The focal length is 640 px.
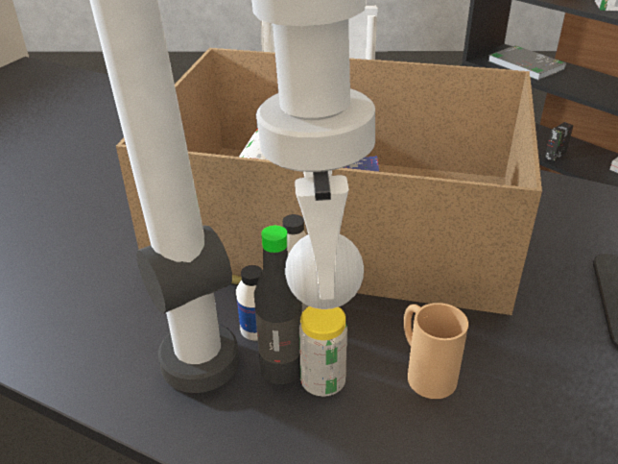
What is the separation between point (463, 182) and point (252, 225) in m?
0.319

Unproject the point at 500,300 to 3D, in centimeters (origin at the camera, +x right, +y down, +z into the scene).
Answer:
(28.4, 10.1, 95.0)

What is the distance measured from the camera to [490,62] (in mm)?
1854

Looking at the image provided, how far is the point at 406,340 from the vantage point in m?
0.923

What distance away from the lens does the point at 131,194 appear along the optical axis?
99.2 centimetres

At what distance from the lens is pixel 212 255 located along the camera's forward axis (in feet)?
2.509

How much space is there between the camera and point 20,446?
1834mm

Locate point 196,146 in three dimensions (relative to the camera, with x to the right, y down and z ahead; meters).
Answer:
(-0.216, -0.164, 1.235)

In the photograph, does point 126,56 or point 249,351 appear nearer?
point 126,56

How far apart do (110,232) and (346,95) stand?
0.857 m

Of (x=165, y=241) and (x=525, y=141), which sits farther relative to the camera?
(x=525, y=141)

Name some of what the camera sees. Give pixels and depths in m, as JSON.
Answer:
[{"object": "ball", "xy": [308, 276], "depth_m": 0.442}, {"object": "mug", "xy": [435, 353], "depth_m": 0.789}, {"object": "jar", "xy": [322, 350], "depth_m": 0.785}, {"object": "bottle", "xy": [277, 312], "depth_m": 0.783}]

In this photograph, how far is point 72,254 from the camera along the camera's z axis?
1.096m

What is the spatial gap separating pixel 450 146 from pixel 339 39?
0.940 m

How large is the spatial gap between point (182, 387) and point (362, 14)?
1.797 meters

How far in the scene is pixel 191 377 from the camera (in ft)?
2.726

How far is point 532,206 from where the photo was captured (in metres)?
0.847

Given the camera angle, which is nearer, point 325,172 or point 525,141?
point 325,172
